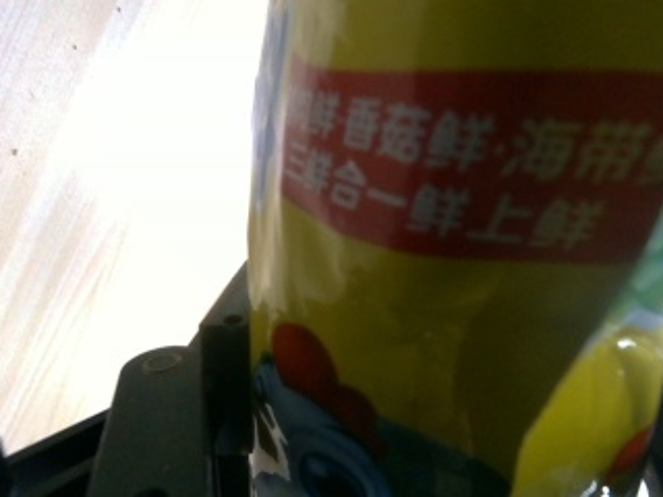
camera range to the bag near x=467, y=208 (centimetres): 4.7
camera range to the spot at x=1, y=309 (centimetres): 20.2
camera range to the spot at x=160, y=162 (centimetres): 27.3
camera range to the spot at x=384, y=363 (centimetres): 5.6
camera range to the spot at x=3, y=247 (centimetres): 19.1
camera range to the spot at x=30, y=135 (centimetres): 18.4
the spot at x=326, y=398 distance from viewpoint (centimetres): 6.2
measured depth of the spot at x=112, y=363 (centimetres): 30.5
